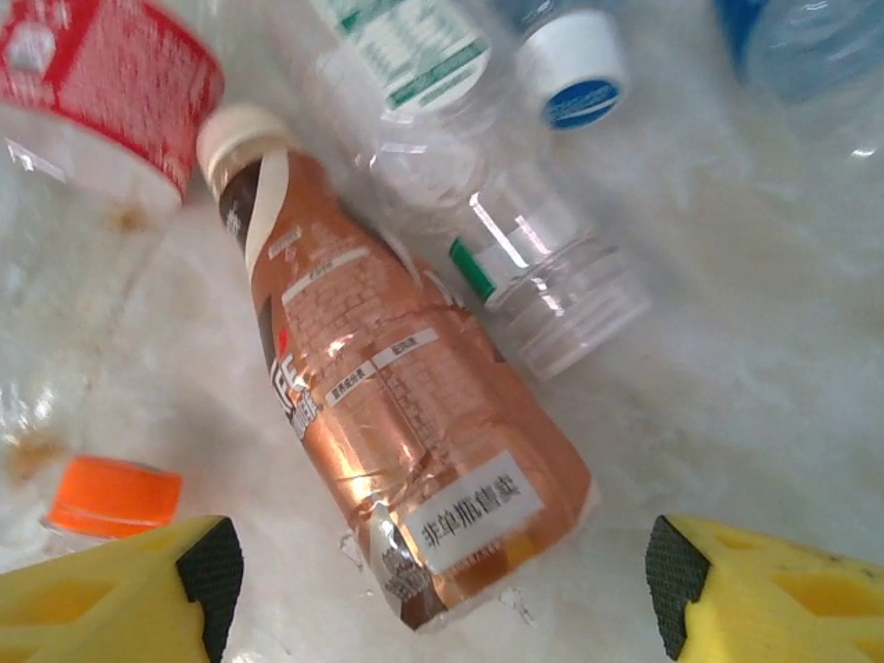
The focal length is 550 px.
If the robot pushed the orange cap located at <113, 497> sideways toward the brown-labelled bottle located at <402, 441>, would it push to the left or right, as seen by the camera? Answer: right
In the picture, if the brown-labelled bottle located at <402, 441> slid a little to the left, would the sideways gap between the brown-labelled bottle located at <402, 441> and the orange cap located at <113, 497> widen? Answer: no
